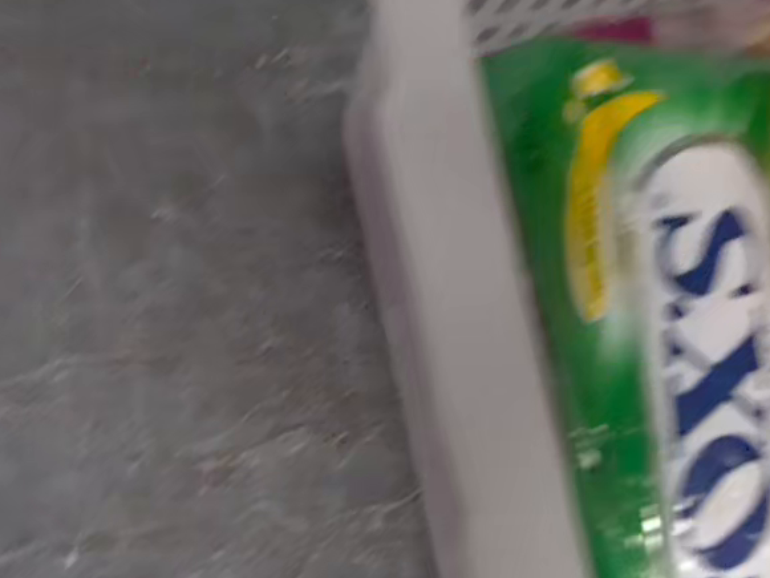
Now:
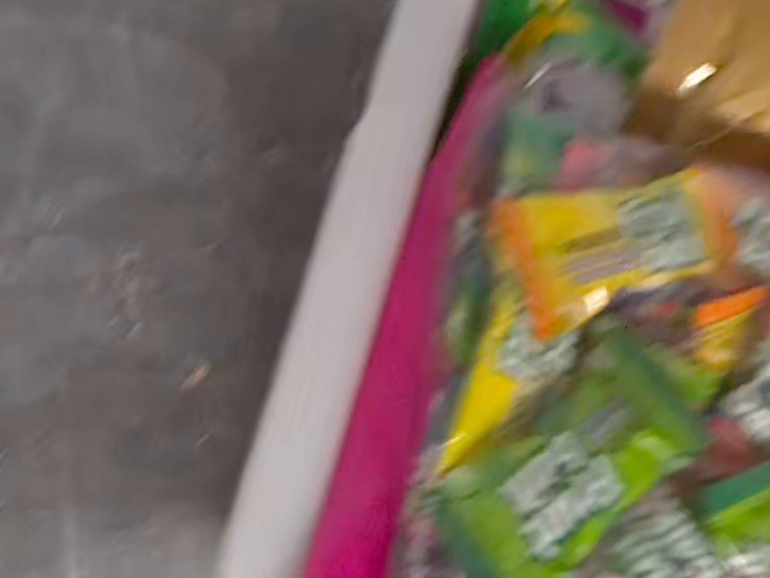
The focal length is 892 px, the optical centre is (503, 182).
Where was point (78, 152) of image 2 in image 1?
out of view
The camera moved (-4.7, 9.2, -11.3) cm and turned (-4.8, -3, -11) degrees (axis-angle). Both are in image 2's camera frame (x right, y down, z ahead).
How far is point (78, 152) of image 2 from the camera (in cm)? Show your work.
In image 1: out of view, so can't triangulate
Depth by eye ≈ 25.1 cm
